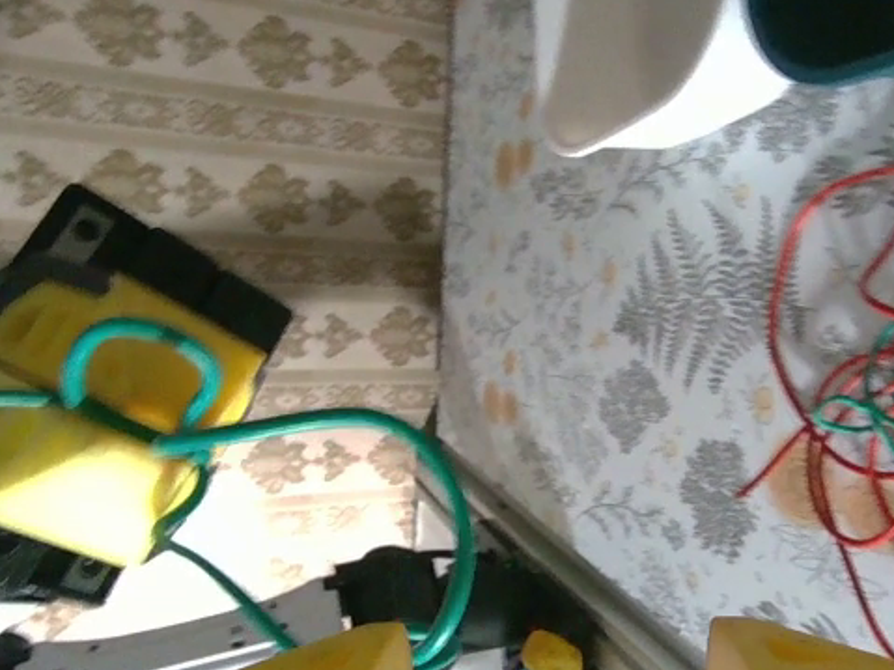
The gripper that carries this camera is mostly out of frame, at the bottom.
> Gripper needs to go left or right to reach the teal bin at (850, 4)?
Right.
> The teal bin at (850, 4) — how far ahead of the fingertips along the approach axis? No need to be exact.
9 in.
